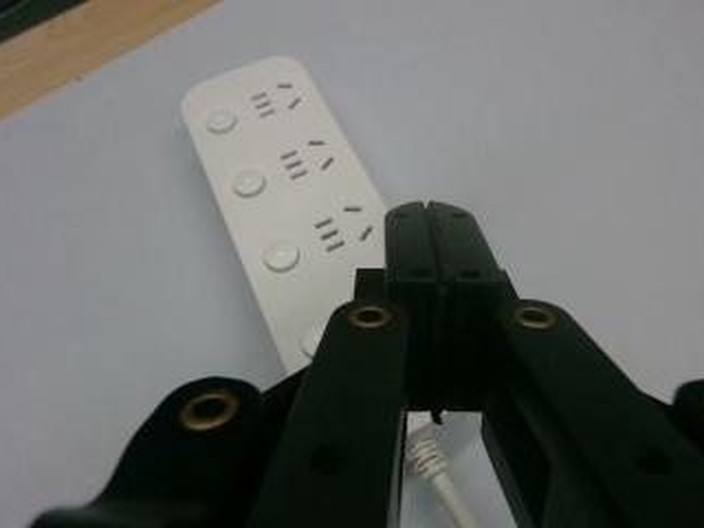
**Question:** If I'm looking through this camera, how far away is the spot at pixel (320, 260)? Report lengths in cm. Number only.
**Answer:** 20.8

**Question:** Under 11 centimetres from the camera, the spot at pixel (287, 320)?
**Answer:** No.

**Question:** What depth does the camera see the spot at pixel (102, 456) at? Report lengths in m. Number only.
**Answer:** 0.211

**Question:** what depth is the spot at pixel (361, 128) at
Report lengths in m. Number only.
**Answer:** 0.275

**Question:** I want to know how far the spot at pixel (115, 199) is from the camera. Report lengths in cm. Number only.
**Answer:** 27.0

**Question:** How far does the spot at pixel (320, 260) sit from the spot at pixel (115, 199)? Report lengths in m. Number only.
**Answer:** 0.135

